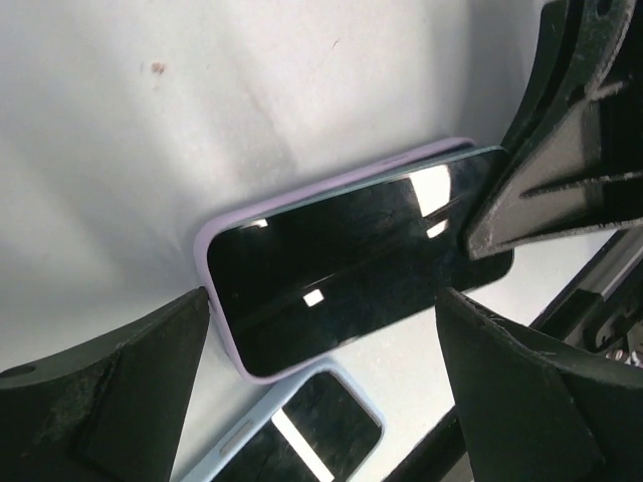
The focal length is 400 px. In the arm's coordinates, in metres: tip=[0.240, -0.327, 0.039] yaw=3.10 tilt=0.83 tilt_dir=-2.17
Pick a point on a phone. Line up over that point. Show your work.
Phone: at (304, 275)
Where the gripper would land: (300, 280)
Offset right in the image ≈ 0.002 m
Offset up in the image ≈ 0.002 m
Image right, in the arm's axes = (cos(yaw), sin(yaw)) = (cos(3.10), sin(3.10)) = (-0.999, 0.042)
Image up, in the arm's axes = (-sin(yaw), cos(yaw)) = (-0.042, -0.999)
Move = offset right × image right + offset up × image up = 0.002 × (-0.999, 0.042) + 0.002 × (-0.042, -0.999) = (-0.002, -0.002) m
Target = tip + move = (0.240, -0.327) + (-0.002, -0.002) = (0.238, -0.329) m
Length of the move = √((-0.002)² + (-0.002)²) = 0.003 m
Lined up before the move (within 0.02 m)? 0.003 < 0.02, so yes
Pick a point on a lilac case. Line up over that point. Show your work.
Lilac case: at (259, 210)
Where the gripper would land: (300, 280)
Offset right in the image ≈ -0.014 m
Offset up in the image ≈ 0.028 m
Image right, in the arm's axes = (cos(yaw), sin(yaw)) = (cos(3.10), sin(3.10)) = (-0.999, 0.042)
Image up, in the arm's axes = (-sin(yaw), cos(yaw)) = (-0.042, -0.999)
Move = offset right × image right + offset up × image up = -0.014 × (-0.999, 0.042) + 0.028 × (-0.042, -0.999) = (0.013, -0.029) m
Target = tip + move = (0.240, -0.327) + (0.013, -0.029) = (0.253, -0.356) m
Length of the move = √(0.013² + (-0.029)²) = 0.032 m
Lined up before the move (within 0.02 m)? 0.032 ≥ 0.02, so no
